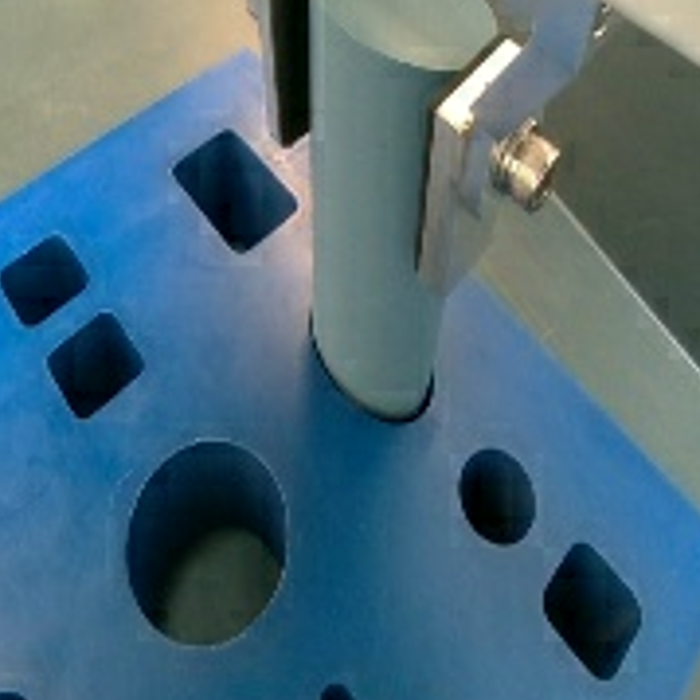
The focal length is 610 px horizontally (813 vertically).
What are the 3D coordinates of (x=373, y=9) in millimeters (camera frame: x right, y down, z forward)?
(5, -49, 115)

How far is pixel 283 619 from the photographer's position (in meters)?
0.161

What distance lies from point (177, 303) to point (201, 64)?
0.549 feet

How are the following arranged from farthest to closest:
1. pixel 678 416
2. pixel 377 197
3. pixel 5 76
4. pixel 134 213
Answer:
1. pixel 5 76
2. pixel 678 416
3. pixel 134 213
4. pixel 377 197

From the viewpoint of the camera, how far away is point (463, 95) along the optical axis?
109 mm

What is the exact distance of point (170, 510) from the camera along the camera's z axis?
7.53 inches

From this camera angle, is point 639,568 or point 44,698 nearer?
point 44,698

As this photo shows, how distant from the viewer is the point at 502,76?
10.7 centimetres

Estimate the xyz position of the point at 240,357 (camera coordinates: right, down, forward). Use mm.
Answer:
(-34, 2, 192)

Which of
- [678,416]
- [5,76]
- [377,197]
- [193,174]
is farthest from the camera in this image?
[5,76]

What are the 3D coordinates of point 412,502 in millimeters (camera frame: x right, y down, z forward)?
(18, 33, 177)

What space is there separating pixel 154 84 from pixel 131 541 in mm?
211

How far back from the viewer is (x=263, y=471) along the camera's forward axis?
0.179 meters

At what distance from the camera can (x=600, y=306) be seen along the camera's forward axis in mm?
277

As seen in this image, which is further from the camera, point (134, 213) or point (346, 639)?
point (134, 213)

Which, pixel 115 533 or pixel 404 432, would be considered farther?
pixel 404 432

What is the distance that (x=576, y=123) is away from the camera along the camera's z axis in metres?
0.289

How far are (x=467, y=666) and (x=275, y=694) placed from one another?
1.92 inches

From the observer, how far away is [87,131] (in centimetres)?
29.8

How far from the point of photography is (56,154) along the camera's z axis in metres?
0.289

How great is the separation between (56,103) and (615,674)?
30.5cm

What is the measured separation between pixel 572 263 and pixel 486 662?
17.1cm

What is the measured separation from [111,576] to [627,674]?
0.136m
